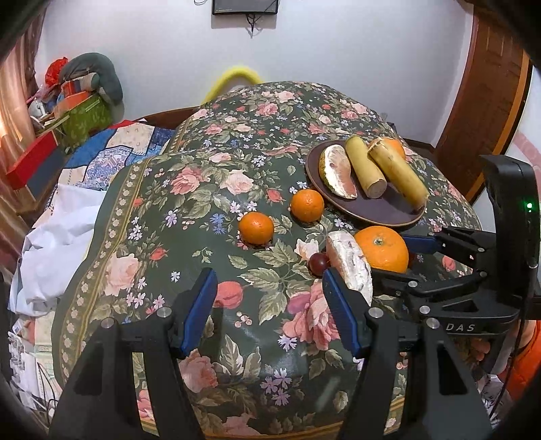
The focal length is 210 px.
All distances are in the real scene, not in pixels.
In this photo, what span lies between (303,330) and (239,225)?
0.354ft

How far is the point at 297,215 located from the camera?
222 mm

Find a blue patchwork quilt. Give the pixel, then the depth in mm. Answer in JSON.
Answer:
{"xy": [112, 149], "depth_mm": 614}

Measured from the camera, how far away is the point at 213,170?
0.268 meters

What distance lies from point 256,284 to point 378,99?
187.9 cm

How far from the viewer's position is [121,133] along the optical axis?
0.666m

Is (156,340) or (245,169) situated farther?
(245,169)

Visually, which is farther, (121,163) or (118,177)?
(121,163)

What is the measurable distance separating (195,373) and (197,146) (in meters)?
0.431

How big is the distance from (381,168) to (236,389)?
294 millimetres

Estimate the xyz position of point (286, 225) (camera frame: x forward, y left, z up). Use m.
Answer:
(0.226, -0.017, -0.008)

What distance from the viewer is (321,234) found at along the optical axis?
0.726ft

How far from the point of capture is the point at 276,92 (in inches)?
21.58

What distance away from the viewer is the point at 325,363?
125 millimetres

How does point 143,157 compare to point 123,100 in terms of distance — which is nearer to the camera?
point 143,157

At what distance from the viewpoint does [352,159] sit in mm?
286

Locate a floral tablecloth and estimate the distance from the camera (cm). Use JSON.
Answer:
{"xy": [189, 190], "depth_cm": 24.0}

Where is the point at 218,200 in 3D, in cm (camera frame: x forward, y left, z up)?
(23.3, 6.0, 2.0)

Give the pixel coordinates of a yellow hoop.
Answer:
[235, 72]

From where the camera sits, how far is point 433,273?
18.1 centimetres

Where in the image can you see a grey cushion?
(101, 73)
